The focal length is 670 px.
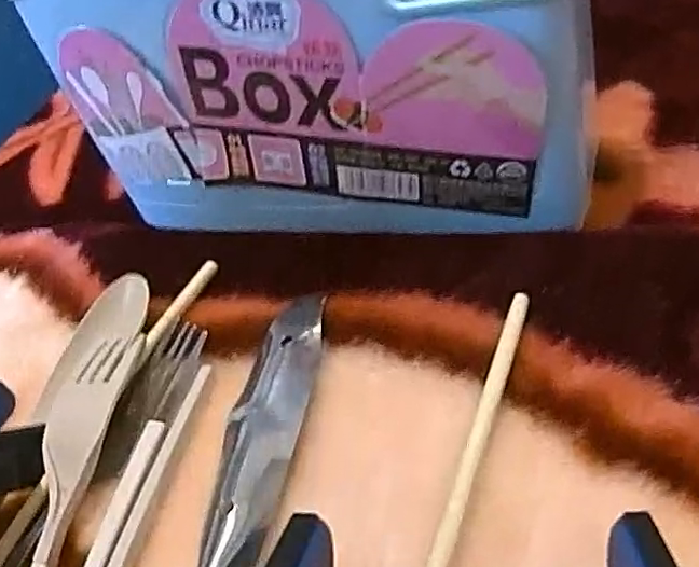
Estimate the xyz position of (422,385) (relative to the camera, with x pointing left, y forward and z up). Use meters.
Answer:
(-0.019, 0.167, -0.026)

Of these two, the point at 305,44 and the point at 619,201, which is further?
the point at 619,201

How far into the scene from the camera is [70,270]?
266 mm

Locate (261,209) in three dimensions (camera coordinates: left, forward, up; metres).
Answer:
(0.031, 0.231, 0.026)

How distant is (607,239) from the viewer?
185 mm

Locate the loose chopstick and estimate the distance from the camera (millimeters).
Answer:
(442, 541), 134 millimeters

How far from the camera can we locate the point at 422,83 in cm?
17.0

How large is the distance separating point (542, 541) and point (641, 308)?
0.232 ft

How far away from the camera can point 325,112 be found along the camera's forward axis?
0.619ft

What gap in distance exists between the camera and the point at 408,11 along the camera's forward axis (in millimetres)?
155

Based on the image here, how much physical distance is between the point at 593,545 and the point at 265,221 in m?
0.158

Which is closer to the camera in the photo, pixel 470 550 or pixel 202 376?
pixel 470 550

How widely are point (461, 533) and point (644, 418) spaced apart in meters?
0.051

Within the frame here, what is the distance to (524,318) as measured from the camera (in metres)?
0.173

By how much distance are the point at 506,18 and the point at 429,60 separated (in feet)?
0.076

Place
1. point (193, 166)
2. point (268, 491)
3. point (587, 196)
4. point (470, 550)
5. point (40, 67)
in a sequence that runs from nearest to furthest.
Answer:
1. point (470, 550)
2. point (268, 491)
3. point (587, 196)
4. point (193, 166)
5. point (40, 67)

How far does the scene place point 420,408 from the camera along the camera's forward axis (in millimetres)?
163

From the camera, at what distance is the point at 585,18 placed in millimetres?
170
